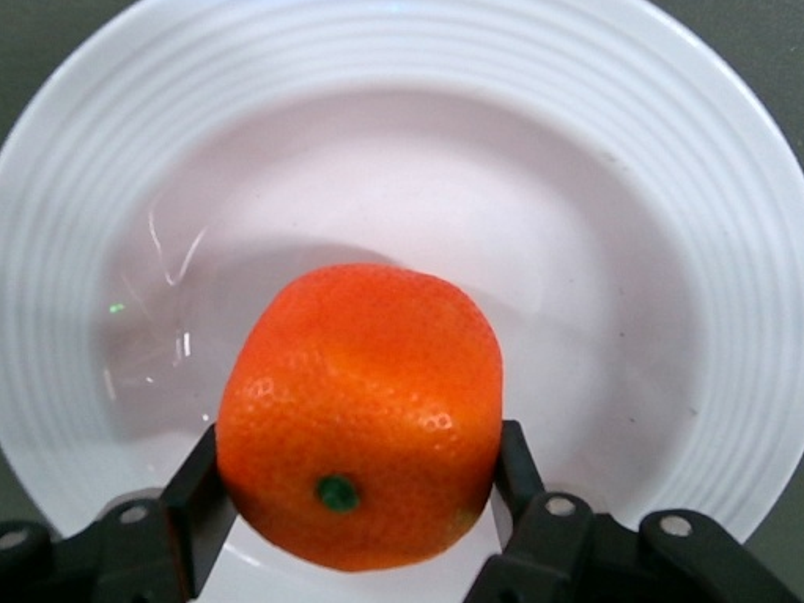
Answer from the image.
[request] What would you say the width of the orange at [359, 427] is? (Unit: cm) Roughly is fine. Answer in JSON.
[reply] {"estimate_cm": 6}
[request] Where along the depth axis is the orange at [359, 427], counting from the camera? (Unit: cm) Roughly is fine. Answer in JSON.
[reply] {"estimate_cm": 12}
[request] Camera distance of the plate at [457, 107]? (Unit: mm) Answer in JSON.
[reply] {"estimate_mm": 147}
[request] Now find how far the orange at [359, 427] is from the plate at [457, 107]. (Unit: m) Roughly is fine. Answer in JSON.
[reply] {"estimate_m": 0.08}
